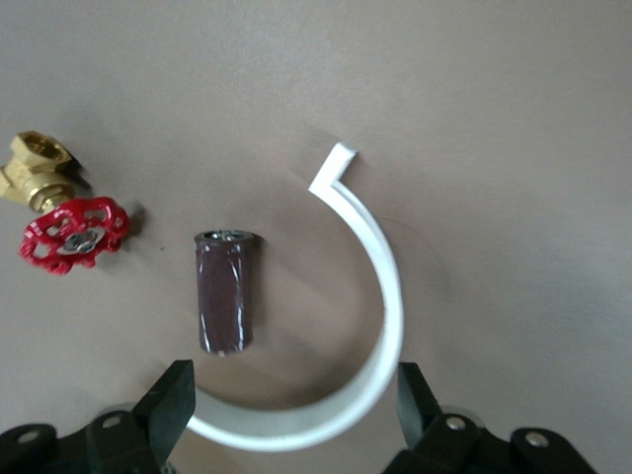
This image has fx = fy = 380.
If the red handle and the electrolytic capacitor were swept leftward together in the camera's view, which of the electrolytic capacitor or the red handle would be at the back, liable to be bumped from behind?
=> the electrolytic capacitor
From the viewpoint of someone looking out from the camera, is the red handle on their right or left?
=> left
